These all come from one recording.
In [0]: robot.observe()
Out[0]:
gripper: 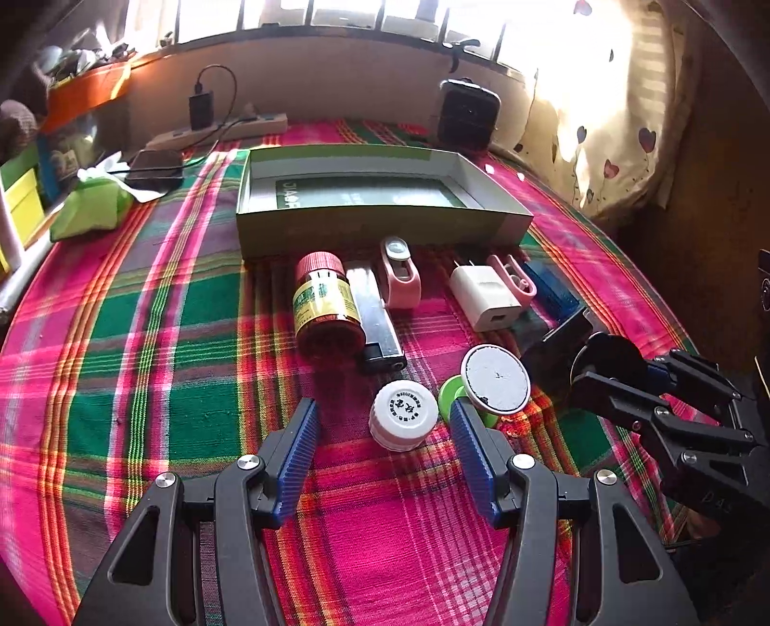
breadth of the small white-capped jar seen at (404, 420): 0.03 m
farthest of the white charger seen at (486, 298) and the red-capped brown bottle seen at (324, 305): the white charger
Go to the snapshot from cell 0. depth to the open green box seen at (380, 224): 0.19 m
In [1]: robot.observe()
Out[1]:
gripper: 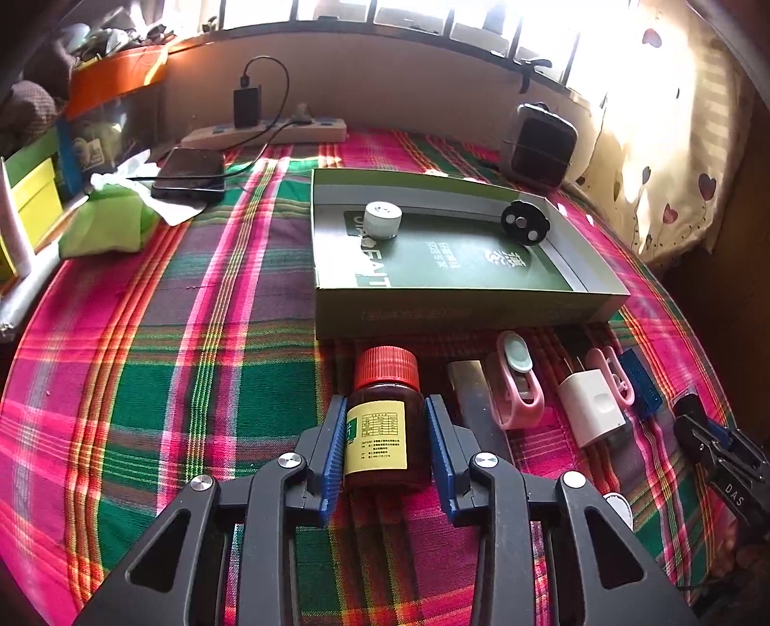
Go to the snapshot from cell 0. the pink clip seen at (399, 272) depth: 0.17 m
